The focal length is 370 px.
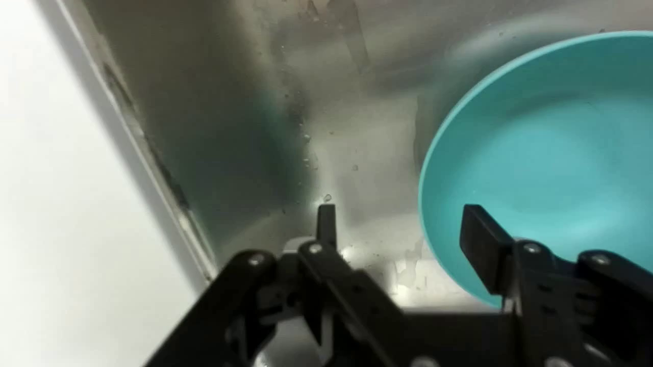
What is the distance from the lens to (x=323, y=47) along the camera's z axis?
287 mm

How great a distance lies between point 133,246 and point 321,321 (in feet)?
0.650

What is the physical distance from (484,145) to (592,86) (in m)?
0.075

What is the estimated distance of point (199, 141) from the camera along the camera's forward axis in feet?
0.831

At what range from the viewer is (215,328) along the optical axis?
8.8 cm

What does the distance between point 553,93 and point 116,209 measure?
0.300m

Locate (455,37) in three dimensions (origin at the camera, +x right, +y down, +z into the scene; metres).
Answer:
(0.088, -0.103, 0.263)

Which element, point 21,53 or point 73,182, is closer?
point 21,53

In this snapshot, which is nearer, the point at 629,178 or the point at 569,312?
the point at 569,312

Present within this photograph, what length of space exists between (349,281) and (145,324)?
0.256 m

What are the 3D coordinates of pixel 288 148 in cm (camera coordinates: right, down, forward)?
(-3.5, -3.1, 31.5)

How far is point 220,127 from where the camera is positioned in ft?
0.867

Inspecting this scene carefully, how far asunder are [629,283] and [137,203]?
0.802 ft

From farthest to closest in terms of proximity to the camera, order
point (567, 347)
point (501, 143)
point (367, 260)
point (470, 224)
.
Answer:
1. point (367, 260)
2. point (501, 143)
3. point (470, 224)
4. point (567, 347)

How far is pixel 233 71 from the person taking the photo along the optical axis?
0.894 ft

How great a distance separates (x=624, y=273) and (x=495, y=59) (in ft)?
0.643

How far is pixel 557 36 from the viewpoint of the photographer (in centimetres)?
24.8

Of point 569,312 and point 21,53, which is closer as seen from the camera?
point 569,312

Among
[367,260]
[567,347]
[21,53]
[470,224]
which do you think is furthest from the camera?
[367,260]

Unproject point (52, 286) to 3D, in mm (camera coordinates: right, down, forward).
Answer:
(-221, 81, 299)

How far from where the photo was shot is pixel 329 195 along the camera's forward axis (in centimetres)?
34.5

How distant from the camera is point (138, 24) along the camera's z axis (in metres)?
0.225

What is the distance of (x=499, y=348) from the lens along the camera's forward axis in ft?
0.276
